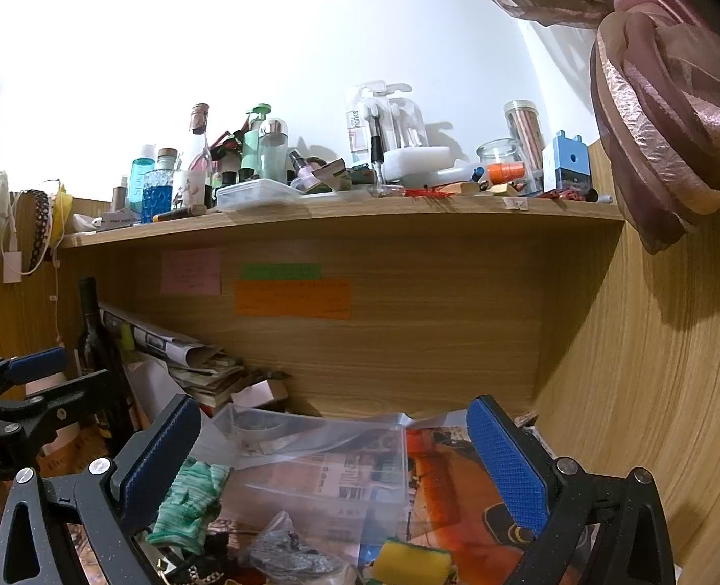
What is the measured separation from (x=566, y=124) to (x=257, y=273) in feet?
1.897

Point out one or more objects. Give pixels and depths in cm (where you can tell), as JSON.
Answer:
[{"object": "yellow sponge", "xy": [411, 560], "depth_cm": 18.2}, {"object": "wooden side panel", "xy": [649, 381]}, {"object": "glove", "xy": [189, 504], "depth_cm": 19.8}]

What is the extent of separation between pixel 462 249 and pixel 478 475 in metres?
0.333

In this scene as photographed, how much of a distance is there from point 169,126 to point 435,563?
2.720 feet

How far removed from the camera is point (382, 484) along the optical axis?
36.2 cm

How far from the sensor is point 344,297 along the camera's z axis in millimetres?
498

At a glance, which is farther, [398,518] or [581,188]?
[581,188]

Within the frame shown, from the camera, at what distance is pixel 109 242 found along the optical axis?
0.335 meters

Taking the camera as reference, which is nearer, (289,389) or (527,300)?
(527,300)

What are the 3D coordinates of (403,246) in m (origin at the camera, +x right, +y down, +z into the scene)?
(0.067, -0.071, 0.477)

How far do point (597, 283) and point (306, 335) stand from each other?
436 millimetres

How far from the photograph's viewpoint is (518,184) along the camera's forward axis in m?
0.273

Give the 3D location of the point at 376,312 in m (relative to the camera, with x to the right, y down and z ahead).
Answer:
(0.026, 0.032, 0.494)

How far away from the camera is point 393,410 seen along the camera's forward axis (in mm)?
504

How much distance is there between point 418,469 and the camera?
0.394m

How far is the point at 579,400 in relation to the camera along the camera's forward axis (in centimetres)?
30.7

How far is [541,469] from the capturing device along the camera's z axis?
0.063 m

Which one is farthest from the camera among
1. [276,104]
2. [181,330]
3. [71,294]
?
[181,330]
